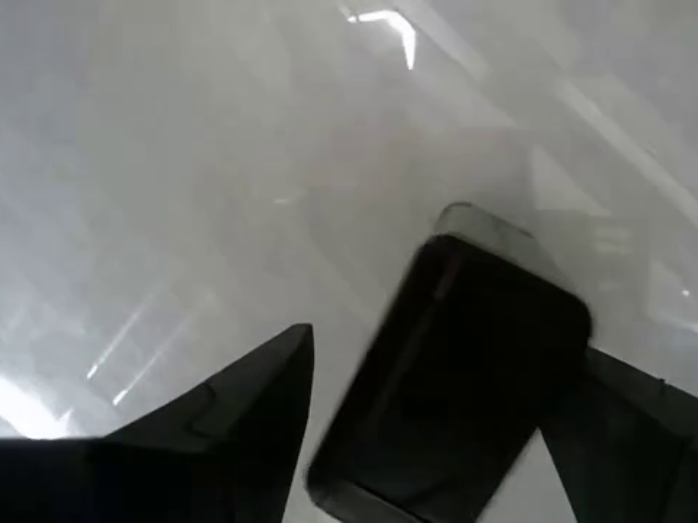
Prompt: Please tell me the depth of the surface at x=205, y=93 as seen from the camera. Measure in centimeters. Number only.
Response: 16.6

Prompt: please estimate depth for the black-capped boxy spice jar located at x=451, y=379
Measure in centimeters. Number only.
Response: 8.7

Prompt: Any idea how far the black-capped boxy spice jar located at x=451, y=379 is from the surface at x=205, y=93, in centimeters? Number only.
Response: 13.1

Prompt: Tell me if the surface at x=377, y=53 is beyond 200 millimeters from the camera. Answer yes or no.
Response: No.

